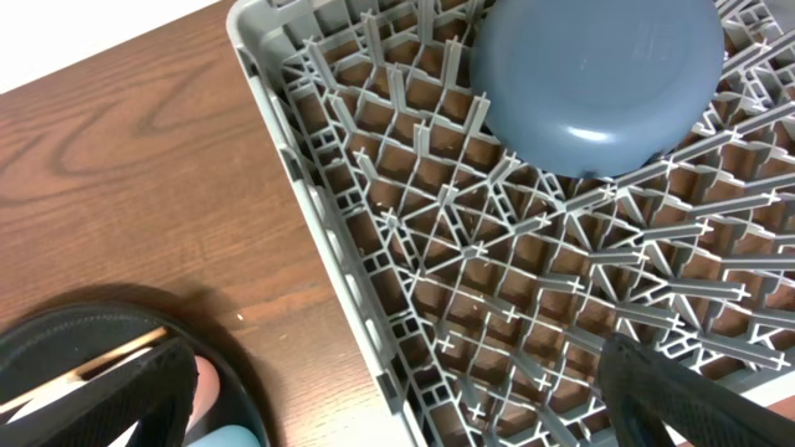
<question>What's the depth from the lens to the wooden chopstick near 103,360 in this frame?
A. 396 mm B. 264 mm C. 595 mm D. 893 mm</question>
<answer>A. 396 mm</answer>
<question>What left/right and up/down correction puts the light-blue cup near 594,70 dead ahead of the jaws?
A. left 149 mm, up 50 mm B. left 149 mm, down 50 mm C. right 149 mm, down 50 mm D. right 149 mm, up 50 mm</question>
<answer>D. right 149 mm, up 50 mm</answer>
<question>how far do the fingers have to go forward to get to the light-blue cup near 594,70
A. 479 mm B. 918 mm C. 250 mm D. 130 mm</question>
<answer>C. 250 mm</answer>
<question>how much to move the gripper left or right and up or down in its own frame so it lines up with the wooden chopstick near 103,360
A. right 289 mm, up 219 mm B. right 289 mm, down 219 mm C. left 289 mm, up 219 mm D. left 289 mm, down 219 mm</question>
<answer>D. left 289 mm, down 219 mm</answer>
